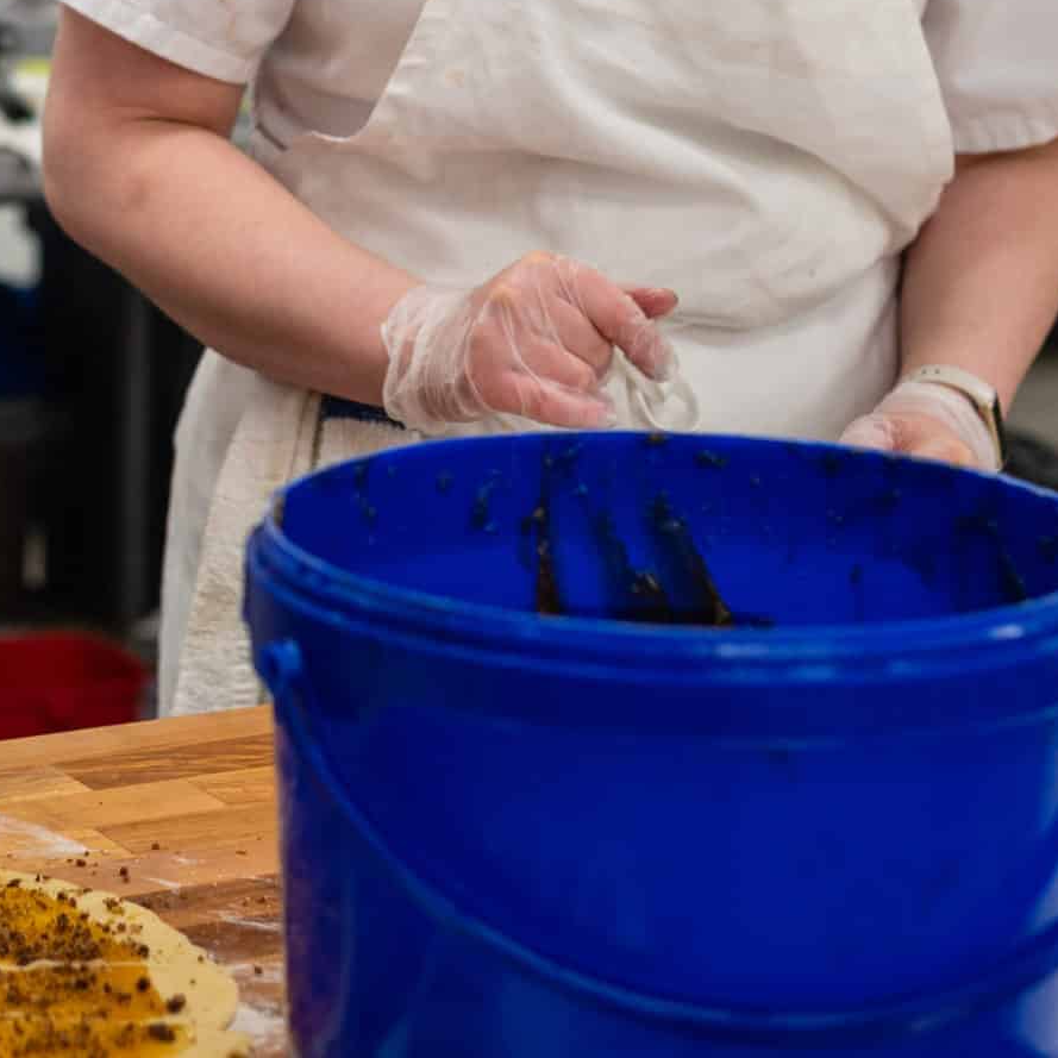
The blue plastic bucket near 686,745 lies at roughly 1.5 m from the camera.
The scene depth at the red bucket near 13,687 is 3.3 m.
Taking depth into account, the blue plastic bucket near 686,745 and the red bucket near 13,687 are 1.9 m apart.
